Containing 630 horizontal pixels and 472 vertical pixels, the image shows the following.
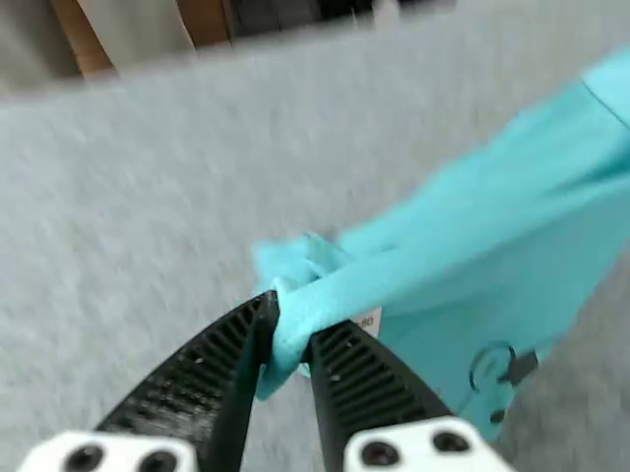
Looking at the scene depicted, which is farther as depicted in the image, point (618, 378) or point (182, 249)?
point (182, 249)

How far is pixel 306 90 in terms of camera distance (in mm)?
491

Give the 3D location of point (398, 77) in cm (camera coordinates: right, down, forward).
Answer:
(10.2, -16.7, 48.6)

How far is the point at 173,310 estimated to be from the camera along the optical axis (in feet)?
1.267

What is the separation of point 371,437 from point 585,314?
13.66 inches

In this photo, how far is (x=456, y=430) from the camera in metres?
0.077

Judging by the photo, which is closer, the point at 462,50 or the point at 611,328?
the point at 611,328

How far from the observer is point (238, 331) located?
0.113 meters

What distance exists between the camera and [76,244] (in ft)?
1.405

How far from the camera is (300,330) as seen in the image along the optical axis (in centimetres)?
11.6

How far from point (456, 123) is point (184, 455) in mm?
439

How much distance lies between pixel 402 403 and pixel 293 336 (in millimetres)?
37

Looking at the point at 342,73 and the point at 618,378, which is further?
the point at 342,73

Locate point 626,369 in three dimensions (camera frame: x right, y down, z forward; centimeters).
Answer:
(23.8, 10.2, 32.9)

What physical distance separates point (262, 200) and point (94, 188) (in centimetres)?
17.5

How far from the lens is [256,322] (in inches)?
4.55

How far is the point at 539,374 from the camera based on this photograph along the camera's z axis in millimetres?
334
